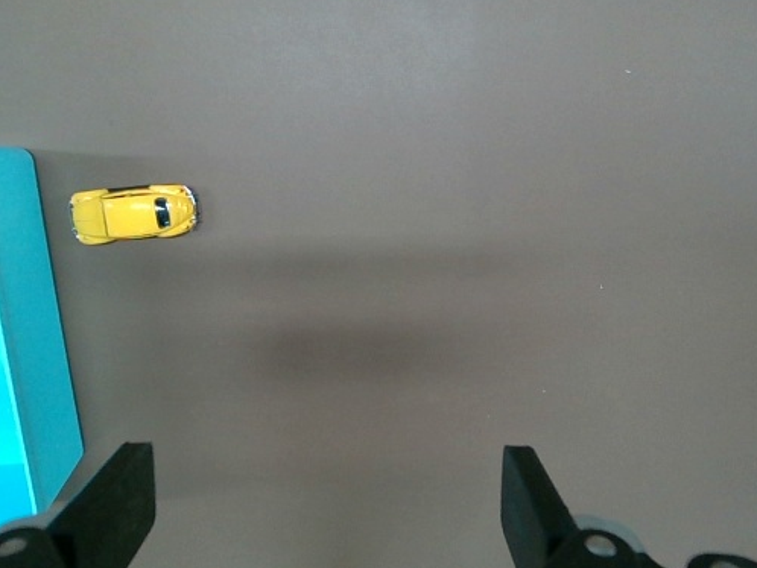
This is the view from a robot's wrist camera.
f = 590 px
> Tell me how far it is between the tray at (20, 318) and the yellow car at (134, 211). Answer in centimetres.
12.1 cm
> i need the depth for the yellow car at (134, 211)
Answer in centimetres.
50.1 cm
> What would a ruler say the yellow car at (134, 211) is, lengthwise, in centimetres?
10.7 cm
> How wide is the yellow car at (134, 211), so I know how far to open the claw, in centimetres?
4.4 cm
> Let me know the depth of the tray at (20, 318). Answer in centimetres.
46.4 cm
